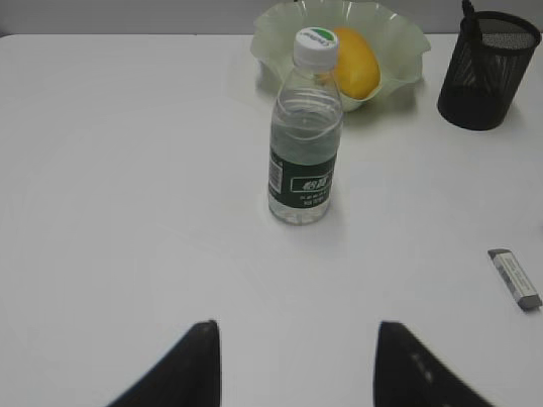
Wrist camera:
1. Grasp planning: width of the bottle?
Close to 5 centimetres.
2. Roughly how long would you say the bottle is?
It comes to about 17 centimetres.
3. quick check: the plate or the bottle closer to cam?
The nearer one is the bottle.
